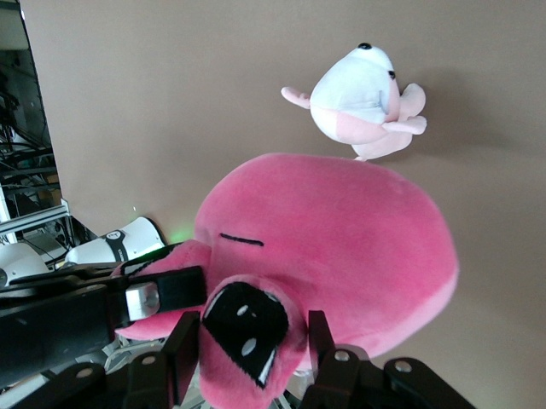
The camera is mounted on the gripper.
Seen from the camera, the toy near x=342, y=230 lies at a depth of 6.2 inches.
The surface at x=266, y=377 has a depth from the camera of 5.0 inches.
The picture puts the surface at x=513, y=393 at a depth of 20.4 inches.
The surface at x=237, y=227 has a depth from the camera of 6.8 inches.
